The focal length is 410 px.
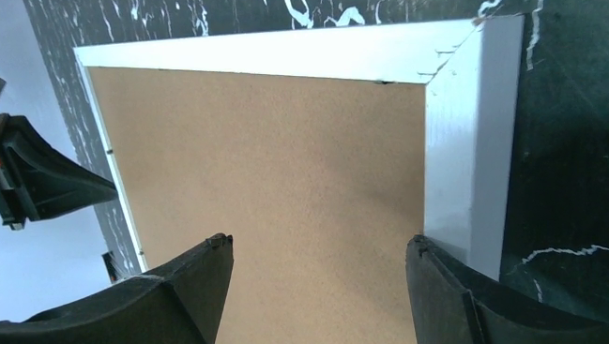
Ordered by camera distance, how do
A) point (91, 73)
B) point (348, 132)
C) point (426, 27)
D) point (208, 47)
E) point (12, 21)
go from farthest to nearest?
point (12, 21)
point (91, 73)
point (208, 47)
point (348, 132)
point (426, 27)

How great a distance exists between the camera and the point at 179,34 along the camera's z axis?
299 millimetres

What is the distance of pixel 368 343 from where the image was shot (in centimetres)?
19.9

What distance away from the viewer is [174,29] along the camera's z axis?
304 mm

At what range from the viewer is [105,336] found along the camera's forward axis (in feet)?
0.223

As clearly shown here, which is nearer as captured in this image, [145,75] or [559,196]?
[559,196]

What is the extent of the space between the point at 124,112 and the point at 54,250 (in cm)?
55.0

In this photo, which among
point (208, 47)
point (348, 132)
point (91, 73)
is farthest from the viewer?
point (91, 73)

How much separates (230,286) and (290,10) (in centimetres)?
21.0

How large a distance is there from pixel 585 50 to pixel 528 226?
60mm

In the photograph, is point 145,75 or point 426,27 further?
point 145,75

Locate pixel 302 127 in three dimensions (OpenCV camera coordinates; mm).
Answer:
(0, -20, 188)

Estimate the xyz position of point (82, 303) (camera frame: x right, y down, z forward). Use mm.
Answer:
(-46, 27, 86)

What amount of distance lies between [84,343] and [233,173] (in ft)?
0.640

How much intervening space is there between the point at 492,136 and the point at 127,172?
401mm

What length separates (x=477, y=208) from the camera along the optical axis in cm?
12.7

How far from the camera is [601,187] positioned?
11.5 centimetres

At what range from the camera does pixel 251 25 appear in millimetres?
230

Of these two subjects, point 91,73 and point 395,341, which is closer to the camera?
point 395,341

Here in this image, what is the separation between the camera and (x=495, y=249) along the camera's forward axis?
14.2cm

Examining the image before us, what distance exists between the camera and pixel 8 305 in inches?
30.03

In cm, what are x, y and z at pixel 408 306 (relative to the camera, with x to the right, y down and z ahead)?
(4.5, 5.8, 16.9)

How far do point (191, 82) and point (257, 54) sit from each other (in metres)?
0.083
